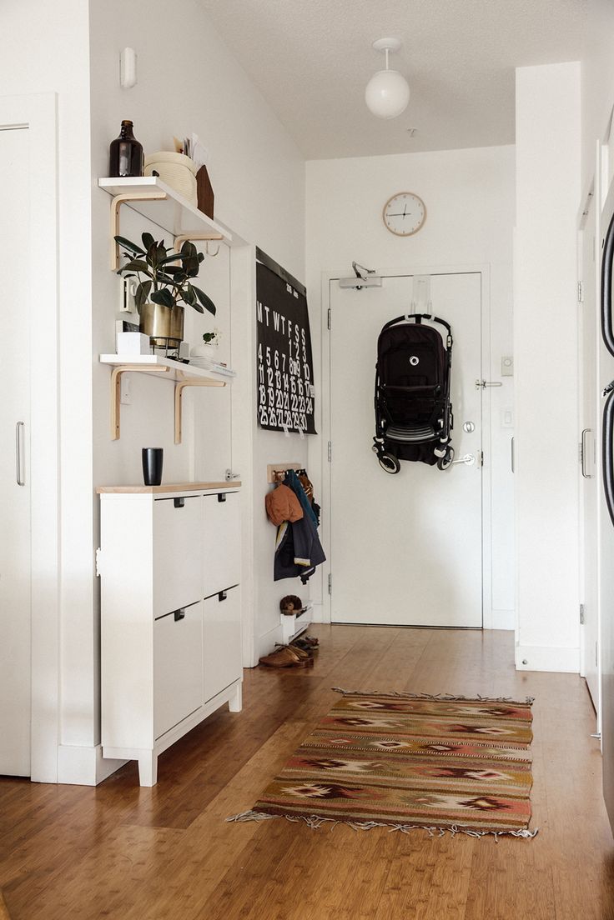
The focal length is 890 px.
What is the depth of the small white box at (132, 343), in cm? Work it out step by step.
Opposite edges: (116, 344), (150, 344)
Actual size ≈ 10.4 cm
Apparent size = 150 - 116 = 34 px
Distance = focal length · actual size / apparent size = 890 · 10.4 / 34 = 272.2 cm
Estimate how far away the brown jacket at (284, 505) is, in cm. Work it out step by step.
Opposite edges: (278, 484), (294, 522)
Actual size ≈ 21.6 cm
Apparent size = √((294 - 278)² + (522 - 484)²) = 41 px
Distance = focal length · actual size / apparent size = 890 · 21.6 / 41 = 468.9 cm
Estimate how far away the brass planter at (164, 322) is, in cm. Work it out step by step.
Opposite edges: (162, 305), (162, 347)
Actual size ≈ 13.4 cm
Apparent size = 347 - 305 = 42 px
Distance = focal length · actual size / apparent size = 890 · 13.4 / 42 = 284.0 cm
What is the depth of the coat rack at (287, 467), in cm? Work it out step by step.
Opposite edges: (266, 473), (306, 469)
Actual size ≈ 21.1 cm
Apparent size = √((306 - 266)² + (473 - 469)²) = 40 px
Distance = focal length · actual size / apparent size = 890 · 21.1 / 40 = 469.5 cm
